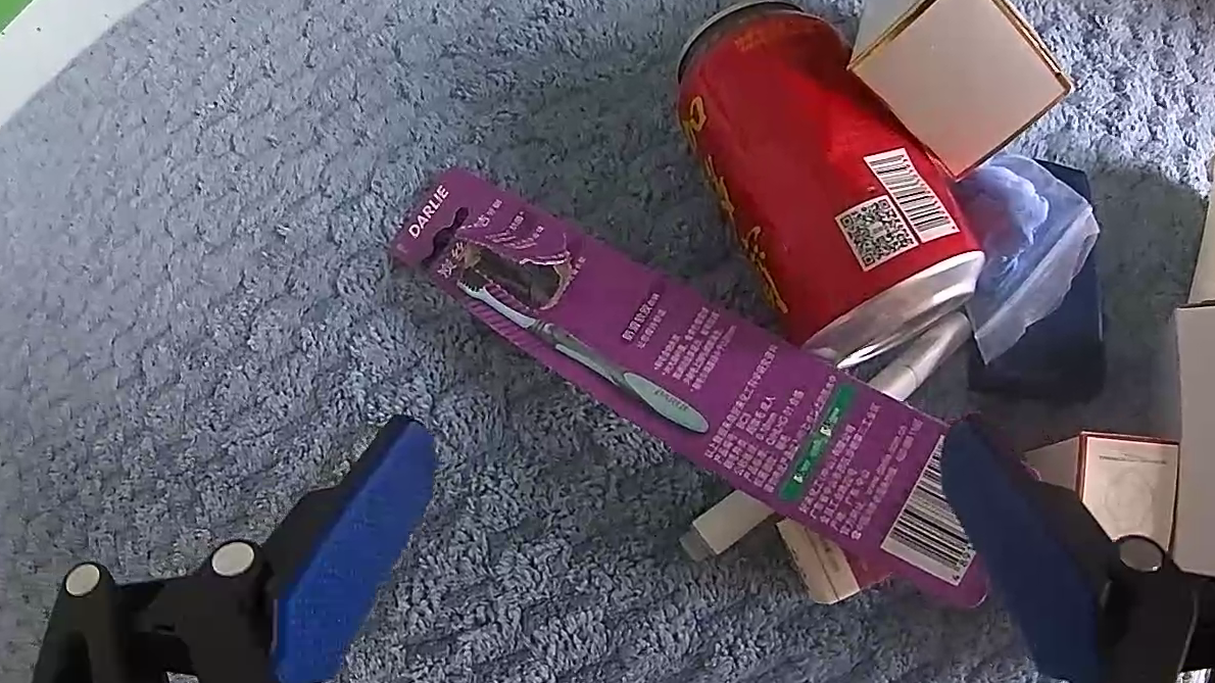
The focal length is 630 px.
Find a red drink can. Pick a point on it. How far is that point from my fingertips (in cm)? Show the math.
Where the fingertips would meet: at (691, 423), depth ≈ 13.1 cm
Red drink can: at (854, 234), depth ≈ 14.0 cm
Ahead = object depth - fingertip depth = 14.0 - 13.1 = 0.9 cm
Right of the fingertips ≈ 3.7 cm
Down from the fingertips ≈ -4.1 cm
Distance = sqrt(ahead^2 + right^2 + down^2) = sqrt(0.9^2 + 3.7^2 + (-4.1)^2) = 5.6 cm
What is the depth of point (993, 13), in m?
0.127
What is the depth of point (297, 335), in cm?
18.2
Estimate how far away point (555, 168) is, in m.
0.204
